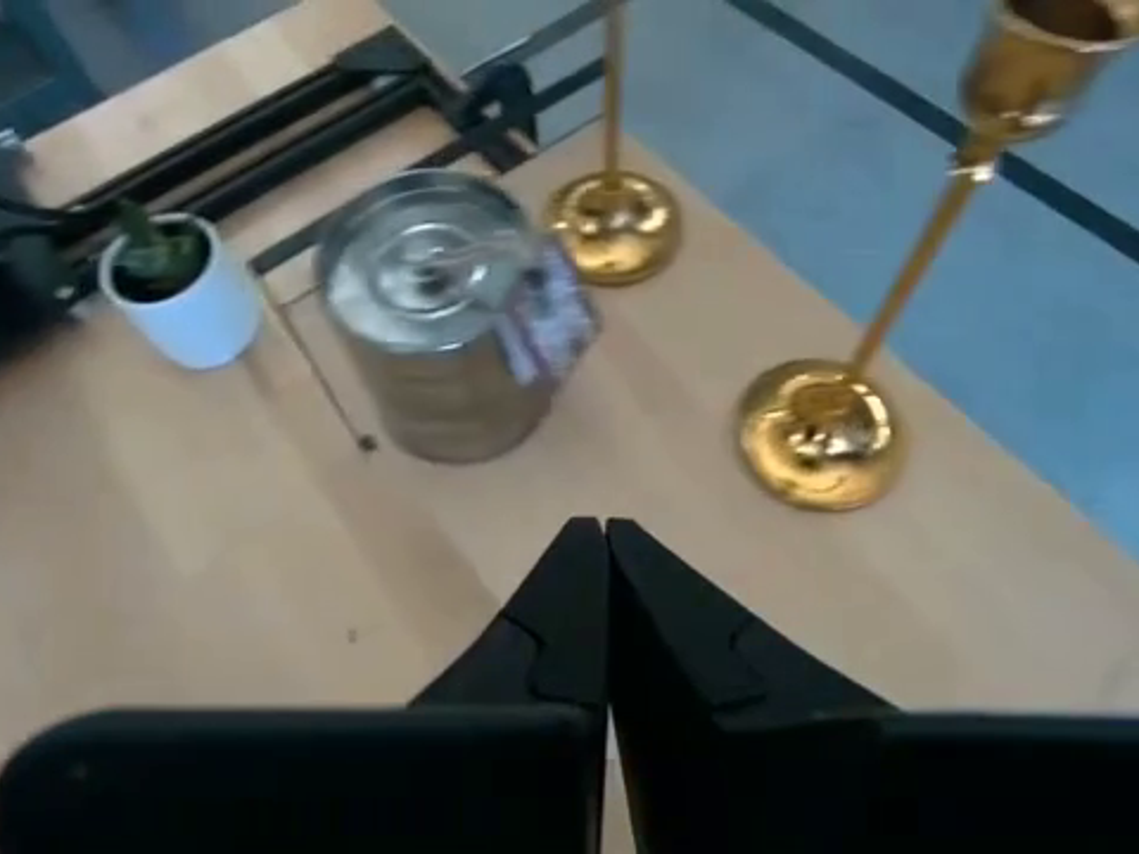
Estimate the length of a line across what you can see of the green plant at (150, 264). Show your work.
Real size ≈ 5.0 cm
Opposite edges: (138, 297), (166, 224)
Size in the image = √((166 - 138)² + (297 - 224)²) = 78 px
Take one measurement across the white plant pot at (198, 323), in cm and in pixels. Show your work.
Real size ≈ 7.3 cm
Opposite edges: (142, 330), (226, 250)
Size in the image = √((226 - 142)² + (330 - 250)²) = 116 px
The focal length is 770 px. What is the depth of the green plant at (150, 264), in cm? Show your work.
Depth = focal length × real size / size in the image = 770 × 5.0 / 78 = 49.4 cm
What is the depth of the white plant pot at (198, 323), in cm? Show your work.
Depth = focal length × real size / size in the image = 770 × 7.3 / 116 = 48.5 cm
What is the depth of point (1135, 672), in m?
0.262
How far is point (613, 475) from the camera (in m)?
0.311
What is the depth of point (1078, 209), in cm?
157.4
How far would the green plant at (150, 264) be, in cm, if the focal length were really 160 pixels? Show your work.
Depth = focal length × real size / size in the image = 160 × 5.0 / 78 = 10.3 cm
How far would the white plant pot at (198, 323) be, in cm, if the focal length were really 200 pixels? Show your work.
Depth = focal length × real size / size in the image = 200 × 7.3 / 116 = 12.6 cm
